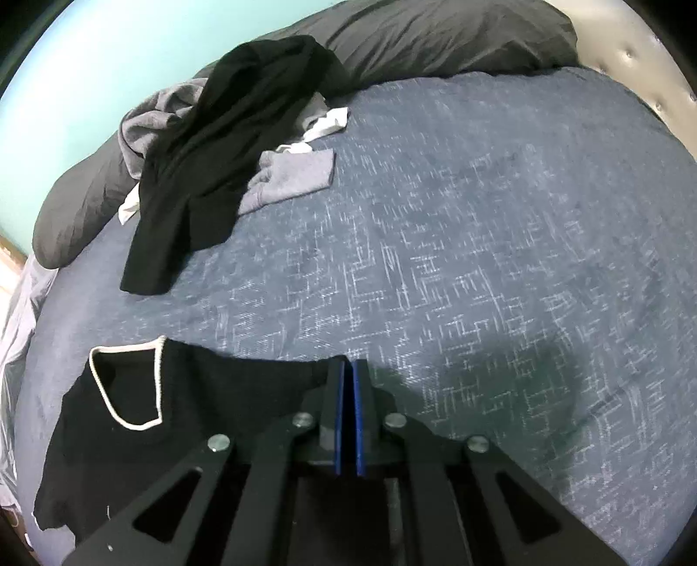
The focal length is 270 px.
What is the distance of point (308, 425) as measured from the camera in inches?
3.06

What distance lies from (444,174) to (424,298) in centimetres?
13.1

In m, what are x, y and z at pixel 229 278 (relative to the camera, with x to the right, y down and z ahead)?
(-0.105, -0.019, 0.223)

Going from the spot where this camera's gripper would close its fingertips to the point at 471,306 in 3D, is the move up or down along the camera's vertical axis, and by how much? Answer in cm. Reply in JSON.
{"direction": "up", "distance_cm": 3.3}

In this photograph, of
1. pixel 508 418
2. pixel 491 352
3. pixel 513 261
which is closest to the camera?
pixel 508 418

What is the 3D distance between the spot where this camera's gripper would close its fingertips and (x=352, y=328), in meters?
0.04

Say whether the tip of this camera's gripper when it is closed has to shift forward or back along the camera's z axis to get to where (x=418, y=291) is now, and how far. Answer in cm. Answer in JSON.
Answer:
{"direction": "forward", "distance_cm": 3.6}

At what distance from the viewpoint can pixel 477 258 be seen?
0.536 feet

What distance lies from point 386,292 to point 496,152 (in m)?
0.20

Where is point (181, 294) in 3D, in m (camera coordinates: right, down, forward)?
(-0.168, -0.005, 0.234)

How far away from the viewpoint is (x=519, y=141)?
0.21m

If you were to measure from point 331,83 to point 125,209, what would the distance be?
50.3 cm

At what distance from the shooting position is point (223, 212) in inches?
10.35

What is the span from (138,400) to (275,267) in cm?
17.9

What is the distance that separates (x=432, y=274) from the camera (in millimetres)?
168

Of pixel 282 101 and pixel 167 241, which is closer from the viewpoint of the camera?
pixel 167 241

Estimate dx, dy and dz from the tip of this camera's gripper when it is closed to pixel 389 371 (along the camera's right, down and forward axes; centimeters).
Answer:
(2.2, 0.3, 1.6)

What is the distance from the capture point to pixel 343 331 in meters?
0.17

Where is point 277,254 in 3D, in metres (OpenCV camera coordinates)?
(-0.060, -0.039, 0.221)

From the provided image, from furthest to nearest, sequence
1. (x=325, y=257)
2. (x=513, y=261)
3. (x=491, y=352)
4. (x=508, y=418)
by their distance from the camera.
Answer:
(x=325, y=257)
(x=513, y=261)
(x=491, y=352)
(x=508, y=418)

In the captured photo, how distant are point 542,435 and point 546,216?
0.16 meters

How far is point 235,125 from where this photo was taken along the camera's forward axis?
0.990 ft

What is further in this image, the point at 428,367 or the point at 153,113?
the point at 153,113

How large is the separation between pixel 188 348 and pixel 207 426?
59mm

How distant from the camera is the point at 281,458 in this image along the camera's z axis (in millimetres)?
63

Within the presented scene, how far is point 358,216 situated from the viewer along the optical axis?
0.22 metres

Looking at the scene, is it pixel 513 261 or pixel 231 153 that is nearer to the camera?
pixel 513 261
